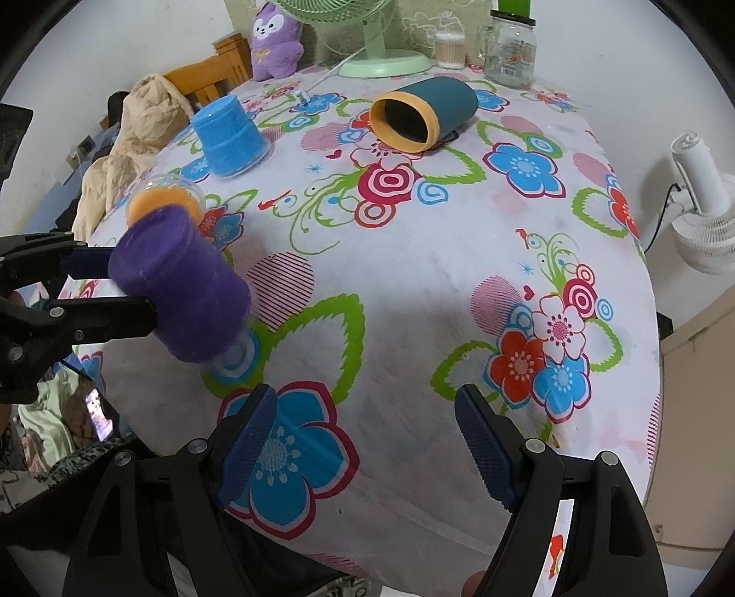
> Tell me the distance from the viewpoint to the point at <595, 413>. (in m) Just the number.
0.115
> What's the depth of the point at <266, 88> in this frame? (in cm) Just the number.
39.8
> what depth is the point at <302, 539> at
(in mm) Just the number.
111
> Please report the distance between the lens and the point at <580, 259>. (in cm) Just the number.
15.7
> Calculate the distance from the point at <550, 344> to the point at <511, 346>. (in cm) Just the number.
2.6
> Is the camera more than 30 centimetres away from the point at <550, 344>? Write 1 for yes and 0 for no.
0
